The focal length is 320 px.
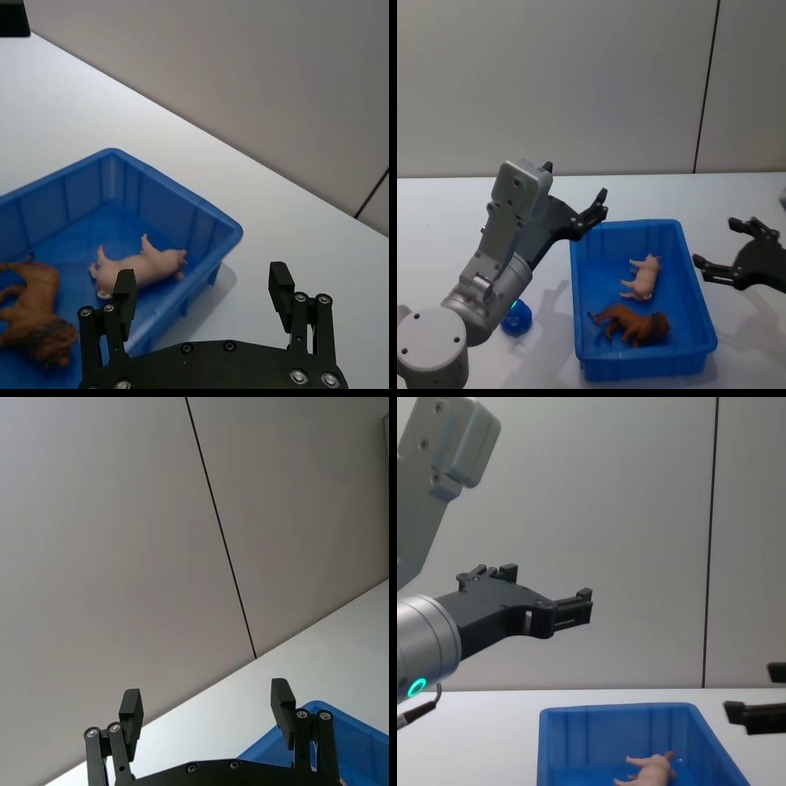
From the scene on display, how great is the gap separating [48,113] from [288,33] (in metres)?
0.383

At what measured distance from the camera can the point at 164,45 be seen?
55.3cm

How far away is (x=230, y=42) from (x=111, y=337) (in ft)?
1.495

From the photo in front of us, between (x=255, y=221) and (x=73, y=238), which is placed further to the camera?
(x=255, y=221)

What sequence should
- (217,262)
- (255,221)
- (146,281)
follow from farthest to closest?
1. (255,221)
2. (146,281)
3. (217,262)

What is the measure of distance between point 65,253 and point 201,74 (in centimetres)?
36.2

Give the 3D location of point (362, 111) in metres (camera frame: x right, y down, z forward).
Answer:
(0.210, -0.104, 0.397)

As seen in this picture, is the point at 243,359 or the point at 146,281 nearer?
the point at 243,359

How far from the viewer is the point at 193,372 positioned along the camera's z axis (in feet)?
0.336

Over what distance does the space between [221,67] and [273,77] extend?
91 mm

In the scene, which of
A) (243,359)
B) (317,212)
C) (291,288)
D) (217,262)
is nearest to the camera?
(243,359)

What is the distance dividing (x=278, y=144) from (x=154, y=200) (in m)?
0.242

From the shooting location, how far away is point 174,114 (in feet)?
1.900

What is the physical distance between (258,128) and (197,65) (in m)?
0.149

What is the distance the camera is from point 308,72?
1.381 ft

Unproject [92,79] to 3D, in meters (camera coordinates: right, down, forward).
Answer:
(-0.201, -0.225, 0.623)

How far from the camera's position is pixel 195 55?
52.2 centimetres

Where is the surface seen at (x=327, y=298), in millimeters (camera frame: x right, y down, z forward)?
(62, 48, 147)

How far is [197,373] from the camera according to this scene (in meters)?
0.102

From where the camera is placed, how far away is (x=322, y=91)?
41.8 centimetres

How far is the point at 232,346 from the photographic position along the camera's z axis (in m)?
0.111

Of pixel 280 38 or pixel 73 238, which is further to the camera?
pixel 280 38

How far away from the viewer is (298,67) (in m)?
0.426
